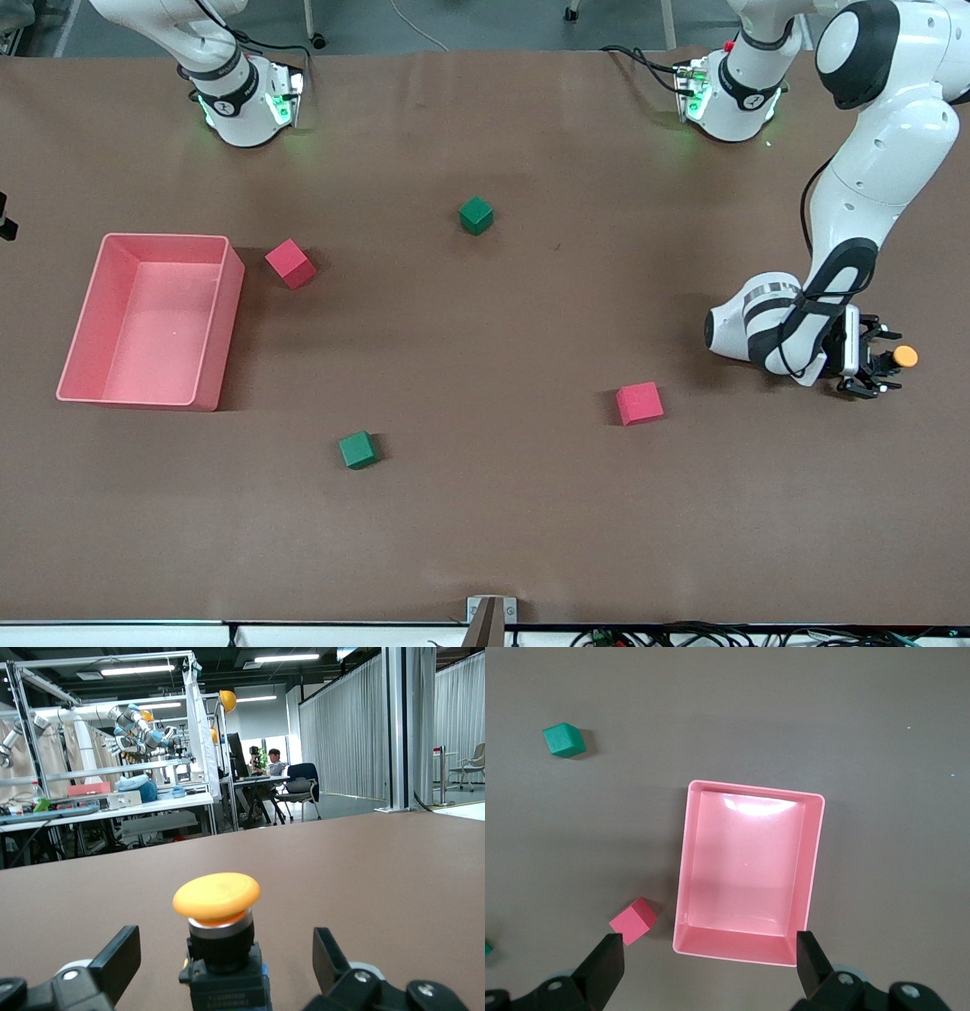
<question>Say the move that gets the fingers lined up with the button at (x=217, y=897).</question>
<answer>left: 0.0 centimetres, then up: 4.1 centimetres</answer>
